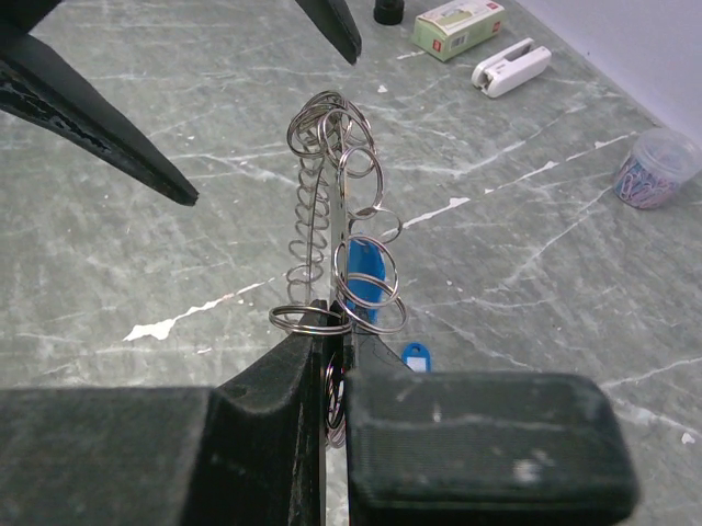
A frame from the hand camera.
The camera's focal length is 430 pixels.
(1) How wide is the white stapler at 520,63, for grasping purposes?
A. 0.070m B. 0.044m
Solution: B
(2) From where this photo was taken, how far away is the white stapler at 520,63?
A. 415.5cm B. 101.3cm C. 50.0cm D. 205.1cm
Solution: C
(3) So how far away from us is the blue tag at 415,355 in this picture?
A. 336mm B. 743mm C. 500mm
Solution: A
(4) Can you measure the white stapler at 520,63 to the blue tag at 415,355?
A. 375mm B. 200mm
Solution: A
